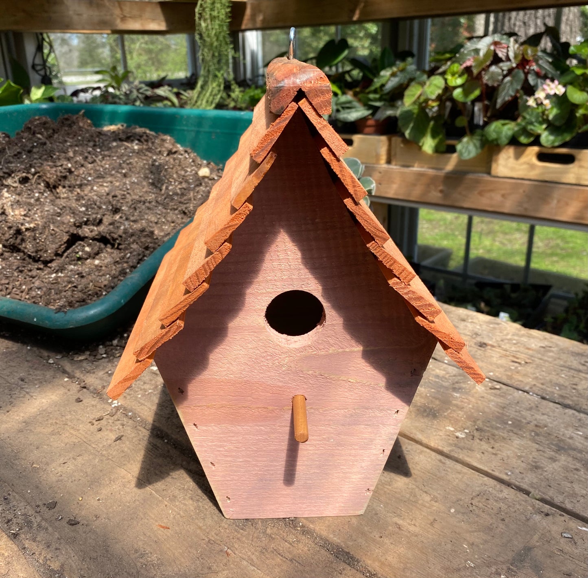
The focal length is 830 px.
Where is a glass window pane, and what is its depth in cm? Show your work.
Location: (84, 56)
Opposite edges: (56, 59), (120, 52)
Span in pixels = √((120 - 56)² + (59 - 52)²) = 64 px
Actual span ≈ 19.4 cm
Distance from the camera = focal length · actual span / span in pixels = 830 · 19.4 / 64 = 251.6 cm
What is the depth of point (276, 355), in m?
1.04
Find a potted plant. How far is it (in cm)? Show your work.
Location: (366, 85)
Opposite edges: (315, 57), (398, 104)
Span in pixels = √((398 - 315)² + (104 - 57)²) = 95 px
Actual span ≈ 22.0 cm
Distance from the camera = focal length · actual span / span in pixels = 830 · 22.0 / 95 = 192.2 cm
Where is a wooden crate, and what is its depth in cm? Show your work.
Location: (438, 159)
Opposite edges: (390, 151), (491, 165)
Span in pixels = √((491 - 390)² + (165 - 151)²) = 102 px
Actual span ≈ 21.5 cm
Distance from the camera = focal length · actual span / span in pixels = 830 · 21.5 / 102 = 175.0 cm
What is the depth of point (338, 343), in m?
1.04
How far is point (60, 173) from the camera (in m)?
1.57
